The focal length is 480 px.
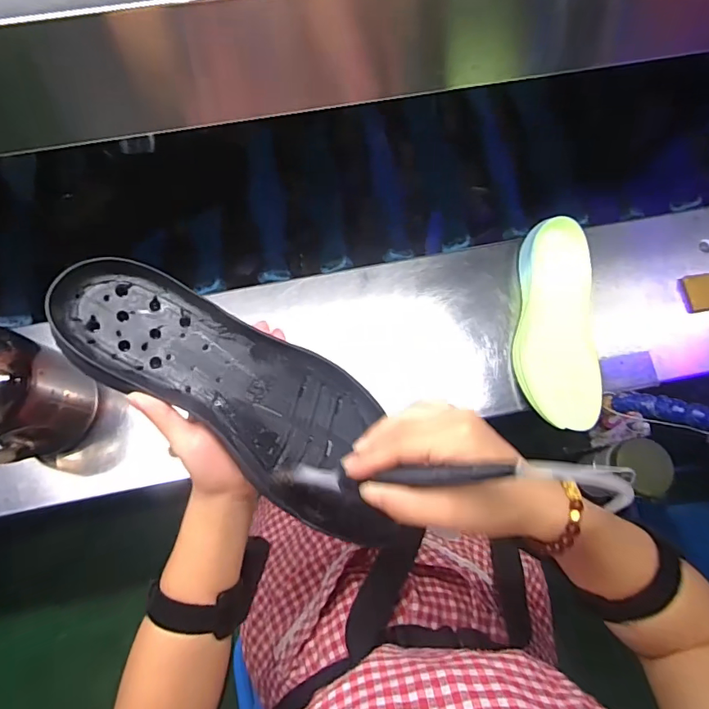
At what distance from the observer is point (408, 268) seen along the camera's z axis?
670 millimetres

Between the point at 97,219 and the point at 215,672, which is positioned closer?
the point at 215,672

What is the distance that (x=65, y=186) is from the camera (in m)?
0.61

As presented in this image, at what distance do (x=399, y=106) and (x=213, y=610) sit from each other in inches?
29.56

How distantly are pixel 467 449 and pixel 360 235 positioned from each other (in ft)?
2.00

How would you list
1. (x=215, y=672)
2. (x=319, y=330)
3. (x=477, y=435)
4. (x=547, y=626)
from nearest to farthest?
(x=477, y=435) → (x=215, y=672) → (x=547, y=626) → (x=319, y=330)

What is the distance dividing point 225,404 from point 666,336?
0.62 m

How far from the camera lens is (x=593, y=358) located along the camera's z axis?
24.15 inches

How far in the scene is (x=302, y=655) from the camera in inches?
17.92

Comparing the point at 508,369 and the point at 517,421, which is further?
the point at 517,421

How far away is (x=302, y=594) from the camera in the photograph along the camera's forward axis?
1.731 feet

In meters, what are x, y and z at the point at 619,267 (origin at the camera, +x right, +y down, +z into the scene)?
(0.372, -0.123, 0.662)

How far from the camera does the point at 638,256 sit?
673mm

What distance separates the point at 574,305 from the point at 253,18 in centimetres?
55.3

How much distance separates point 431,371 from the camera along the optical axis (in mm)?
661

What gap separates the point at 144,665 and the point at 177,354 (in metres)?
0.23

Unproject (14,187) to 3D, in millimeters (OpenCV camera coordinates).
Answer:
(-505, -248, 708)

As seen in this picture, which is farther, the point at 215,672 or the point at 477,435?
the point at 215,672

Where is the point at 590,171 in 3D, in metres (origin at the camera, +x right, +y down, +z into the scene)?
(0.401, -0.311, 0.797)

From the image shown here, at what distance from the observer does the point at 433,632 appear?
0.43 m

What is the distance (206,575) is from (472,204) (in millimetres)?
673

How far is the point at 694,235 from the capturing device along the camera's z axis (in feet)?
2.32

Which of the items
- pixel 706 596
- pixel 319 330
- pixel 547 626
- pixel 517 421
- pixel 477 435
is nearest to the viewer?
pixel 477 435
